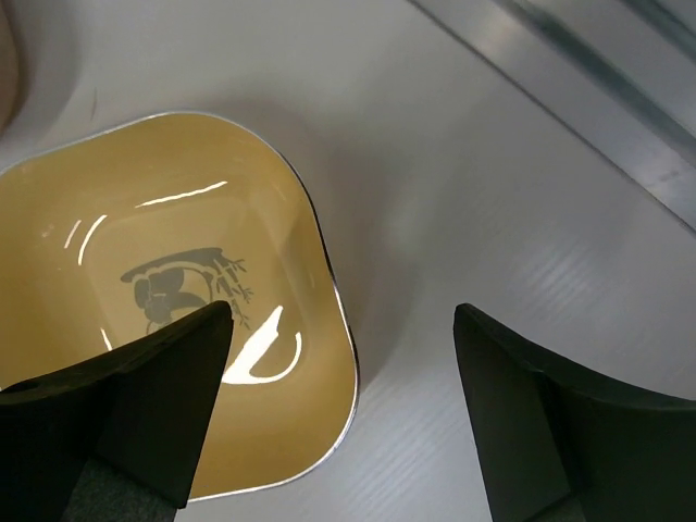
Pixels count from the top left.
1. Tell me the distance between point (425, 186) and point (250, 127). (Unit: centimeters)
I'd say 7.7 centimeters.
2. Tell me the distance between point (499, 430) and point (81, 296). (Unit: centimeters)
I'd say 18.6 centimeters.
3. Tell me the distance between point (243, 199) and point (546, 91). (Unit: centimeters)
I'd say 13.0 centimeters.
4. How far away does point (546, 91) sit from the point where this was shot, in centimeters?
It's 16.8 centimeters away.
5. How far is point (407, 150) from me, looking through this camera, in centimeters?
Around 17.5 centimeters.
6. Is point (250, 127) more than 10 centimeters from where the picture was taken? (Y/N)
Y
